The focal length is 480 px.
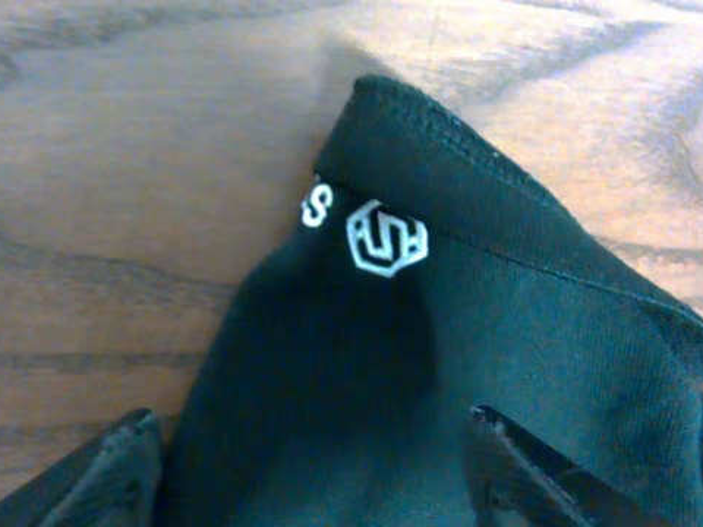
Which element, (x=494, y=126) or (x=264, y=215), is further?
(x=494, y=126)

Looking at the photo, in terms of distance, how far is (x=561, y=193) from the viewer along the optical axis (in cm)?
14.0

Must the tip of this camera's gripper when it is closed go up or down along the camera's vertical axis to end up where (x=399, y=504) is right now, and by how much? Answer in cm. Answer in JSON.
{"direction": "down", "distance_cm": 2.1}

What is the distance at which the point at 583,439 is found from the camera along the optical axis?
0.428ft

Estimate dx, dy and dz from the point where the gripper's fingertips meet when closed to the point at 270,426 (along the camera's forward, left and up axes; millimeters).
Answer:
(6, 9, -1)

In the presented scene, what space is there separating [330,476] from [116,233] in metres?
0.07

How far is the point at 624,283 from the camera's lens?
13.7 cm

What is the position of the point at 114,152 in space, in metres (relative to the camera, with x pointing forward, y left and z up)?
(0.097, 0.050, 0.024)

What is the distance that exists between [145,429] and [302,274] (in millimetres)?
44

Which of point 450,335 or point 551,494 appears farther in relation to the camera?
point 450,335

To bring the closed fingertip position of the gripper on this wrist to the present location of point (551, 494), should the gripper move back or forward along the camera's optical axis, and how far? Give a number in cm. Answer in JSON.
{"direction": "back", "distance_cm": 2.8}

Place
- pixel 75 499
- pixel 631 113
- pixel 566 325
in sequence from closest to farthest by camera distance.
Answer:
pixel 75 499, pixel 566 325, pixel 631 113

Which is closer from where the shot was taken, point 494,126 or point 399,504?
point 399,504

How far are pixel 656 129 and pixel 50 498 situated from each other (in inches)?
7.13

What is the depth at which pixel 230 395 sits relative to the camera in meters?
0.10

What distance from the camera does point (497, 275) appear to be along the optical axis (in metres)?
0.12

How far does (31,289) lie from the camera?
9.0cm

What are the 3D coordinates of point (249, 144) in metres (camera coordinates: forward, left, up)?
(0.108, 0.024, 0.027)

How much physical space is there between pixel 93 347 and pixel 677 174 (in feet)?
0.57

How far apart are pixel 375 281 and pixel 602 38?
109 millimetres

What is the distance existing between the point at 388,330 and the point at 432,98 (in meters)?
0.06

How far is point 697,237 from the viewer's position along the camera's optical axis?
0.522ft

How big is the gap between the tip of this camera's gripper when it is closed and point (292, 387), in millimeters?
11

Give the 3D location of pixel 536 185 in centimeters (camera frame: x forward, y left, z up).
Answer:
(13.2, -4.9, 2.1)

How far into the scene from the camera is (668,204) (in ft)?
0.51

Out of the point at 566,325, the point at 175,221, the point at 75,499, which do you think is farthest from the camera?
the point at 566,325

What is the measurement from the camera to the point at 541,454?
0.07 m
